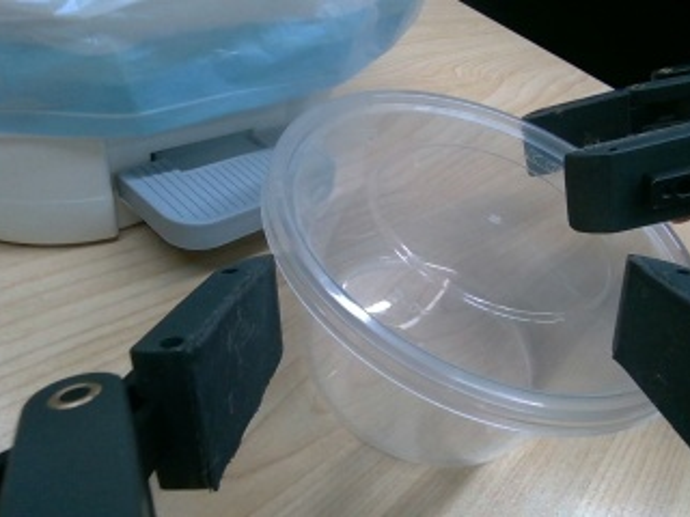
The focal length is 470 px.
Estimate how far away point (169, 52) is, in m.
0.117
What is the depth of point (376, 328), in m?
0.081
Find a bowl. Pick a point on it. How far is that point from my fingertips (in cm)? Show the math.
Where the fingertips would meet: at (443, 290), depth ≈ 11.4 cm
Bowl: at (456, 289), depth ≈ 18.2 cm
Forward = object depth - fingertip depth = 18.2 - 11.4 = 6.8 cm
Right of the fingertips ≈ 1.1 cm
Down from the fingertips ≈ 0.4 cm
Straight-line distance = √(forward² + right² + down²) = √(6.8² + 1.1² + 0.4²) = 6.9 cm
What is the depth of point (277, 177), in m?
0.099
